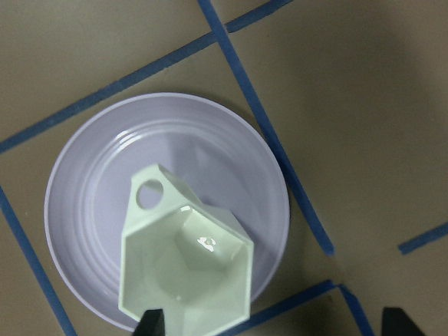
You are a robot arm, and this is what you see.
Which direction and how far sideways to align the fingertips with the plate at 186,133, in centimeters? Left: 6.4 cm
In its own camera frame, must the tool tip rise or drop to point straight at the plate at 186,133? Up
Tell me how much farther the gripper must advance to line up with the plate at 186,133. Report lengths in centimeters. About 15.3 cm
